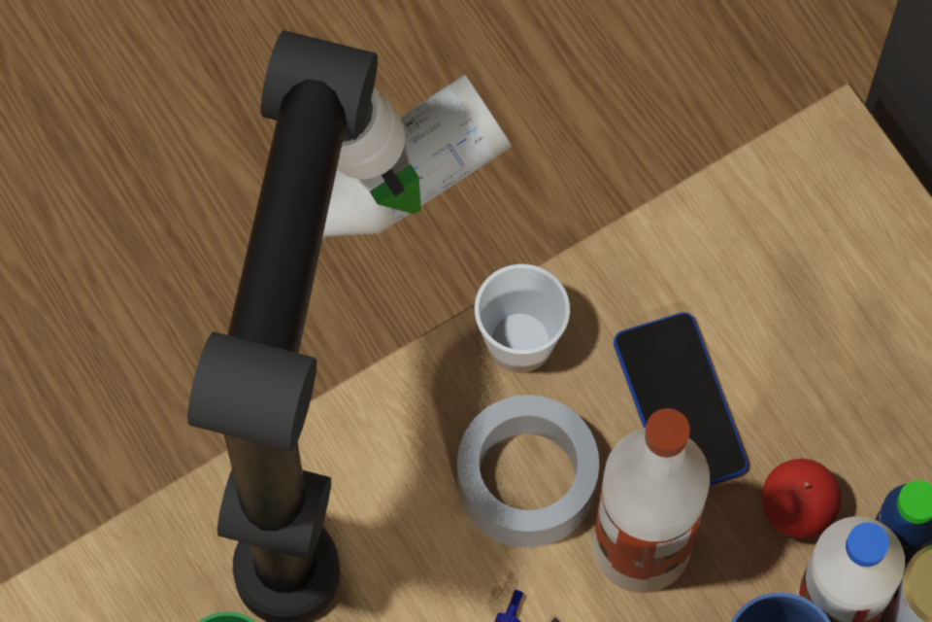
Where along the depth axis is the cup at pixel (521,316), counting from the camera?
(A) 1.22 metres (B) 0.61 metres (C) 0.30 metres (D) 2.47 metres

D

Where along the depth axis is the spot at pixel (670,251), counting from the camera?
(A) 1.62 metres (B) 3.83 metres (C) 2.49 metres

C

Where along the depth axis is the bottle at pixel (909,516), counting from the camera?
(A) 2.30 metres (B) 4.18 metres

A

